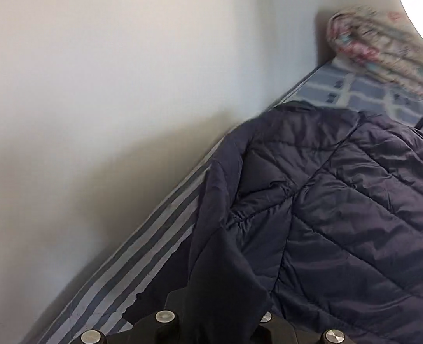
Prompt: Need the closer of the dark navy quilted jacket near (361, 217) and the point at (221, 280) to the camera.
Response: I'd say the point at (221, 280).

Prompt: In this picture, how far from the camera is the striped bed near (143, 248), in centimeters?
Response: The camera is 27.1 centimeters from the striped bed near (143, 248).

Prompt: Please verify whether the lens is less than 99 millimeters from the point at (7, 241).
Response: no

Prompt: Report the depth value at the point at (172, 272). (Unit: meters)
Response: 0.211 meters or so.

